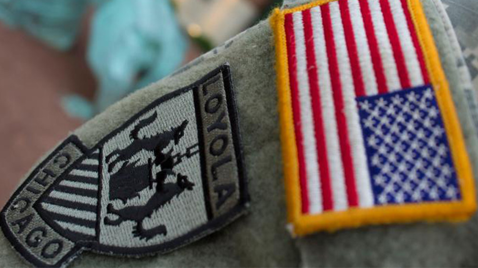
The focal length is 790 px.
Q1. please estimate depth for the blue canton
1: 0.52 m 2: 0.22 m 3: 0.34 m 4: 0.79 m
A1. 2

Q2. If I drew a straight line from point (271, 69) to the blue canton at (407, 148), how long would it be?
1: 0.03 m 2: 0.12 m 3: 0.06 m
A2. 3

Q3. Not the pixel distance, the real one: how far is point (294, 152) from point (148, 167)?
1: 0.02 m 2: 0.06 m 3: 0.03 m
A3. 2

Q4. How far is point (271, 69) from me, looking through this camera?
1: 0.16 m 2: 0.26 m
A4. 2

